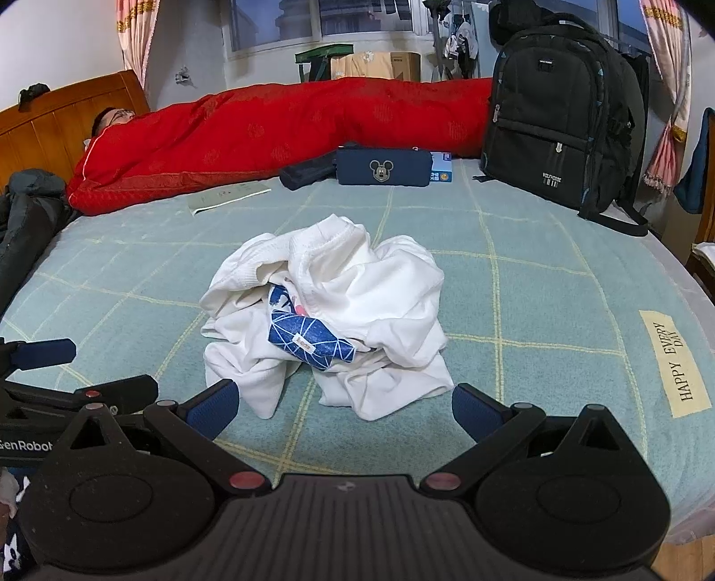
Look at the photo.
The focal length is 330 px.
From the camera's viewpoint, is the spot at pixel [170, 187] closer in than the spot at pixel [67, 381]? Yes or no? No
Quick sanity check: the spot at pixel [351, 260] more than 50 cm out from the camera? Yes or no? No
Distance between the spot at pixel [351, 260] and the spot at pixel [495, 183] please
In cm, please. Roughly 54.8 cm
Looking at this photo, what's the depth of the spot at pixel [368, 228] in cm? Roughly 48.6 cm
Estimate how far from the lens the spot at pixel [269, 140] is. In cm, please. Roughly 75.9 cm
